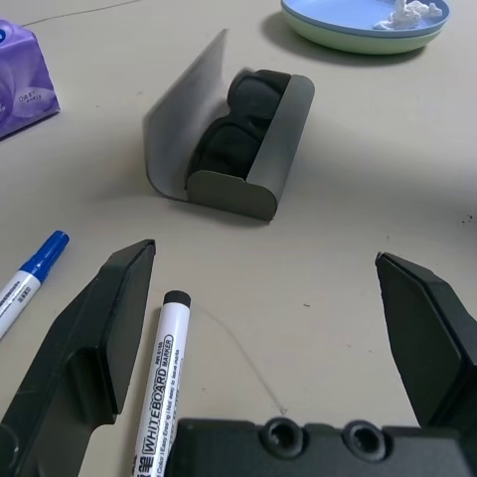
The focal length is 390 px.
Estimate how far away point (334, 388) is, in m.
0.18
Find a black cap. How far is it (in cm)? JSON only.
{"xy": [173, 297], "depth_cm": 19.3}
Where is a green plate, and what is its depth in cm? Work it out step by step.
Location: (369, 45)
Endpoints: (292, 28), (424, 44)
Size in the image = sqrt((424 - 292)**2 + (44 - 28)**2) = 133 px
Actual size ~ 14.6 cm
Distance from the camera = focal length * actual size / size in the image = 390 * 14.6 / 133 = 42.8 cm
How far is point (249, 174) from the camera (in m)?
0.24
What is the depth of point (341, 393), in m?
0.18
